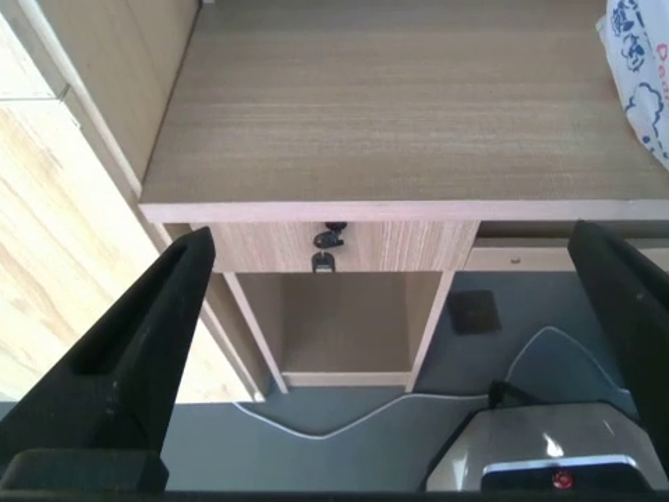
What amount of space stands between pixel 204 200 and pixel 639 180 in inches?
15.57

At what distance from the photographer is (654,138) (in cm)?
41.6

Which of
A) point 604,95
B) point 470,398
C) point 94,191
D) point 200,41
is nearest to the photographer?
point 94,191

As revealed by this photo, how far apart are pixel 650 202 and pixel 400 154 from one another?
22.8cm

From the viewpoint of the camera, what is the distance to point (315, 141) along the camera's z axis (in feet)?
1.458

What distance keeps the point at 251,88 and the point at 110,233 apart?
0.206 metres

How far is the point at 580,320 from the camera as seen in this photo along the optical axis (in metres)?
1.085

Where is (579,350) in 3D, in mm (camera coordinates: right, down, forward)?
(571, 234, 1044)

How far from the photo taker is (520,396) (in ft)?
3.226

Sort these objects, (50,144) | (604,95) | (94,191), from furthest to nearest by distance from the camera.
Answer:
(604,95) > (94,191) > (50,144)

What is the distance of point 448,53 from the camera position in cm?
52.4

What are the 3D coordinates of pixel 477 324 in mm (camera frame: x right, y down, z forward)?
(344, 178, 1085)

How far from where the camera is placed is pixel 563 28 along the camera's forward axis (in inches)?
21.65

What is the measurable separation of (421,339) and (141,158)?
0.521 m

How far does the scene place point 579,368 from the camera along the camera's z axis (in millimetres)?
1021

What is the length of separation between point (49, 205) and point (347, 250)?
283mm

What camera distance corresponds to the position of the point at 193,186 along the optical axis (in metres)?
0.417

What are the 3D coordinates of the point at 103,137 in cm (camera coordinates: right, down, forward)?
(-18.3, -9.0, 36.9)

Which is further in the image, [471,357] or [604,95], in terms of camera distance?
[471,357]

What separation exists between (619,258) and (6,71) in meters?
0.357

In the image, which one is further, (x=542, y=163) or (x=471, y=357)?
(x=471, y=357)

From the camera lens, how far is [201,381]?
870mm
